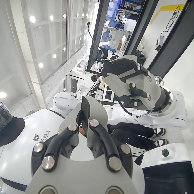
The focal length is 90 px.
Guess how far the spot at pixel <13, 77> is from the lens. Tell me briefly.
246 cm from the camera.
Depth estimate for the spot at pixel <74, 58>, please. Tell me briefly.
Roughly 506 cm.
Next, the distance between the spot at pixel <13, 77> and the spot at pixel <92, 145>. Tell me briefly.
About 358 cm.
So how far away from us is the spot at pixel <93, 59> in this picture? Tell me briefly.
97 cm, roughly.
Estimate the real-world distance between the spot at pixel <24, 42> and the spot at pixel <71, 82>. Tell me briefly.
Best guess: 335 cm.
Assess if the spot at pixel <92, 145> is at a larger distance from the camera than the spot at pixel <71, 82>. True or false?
false
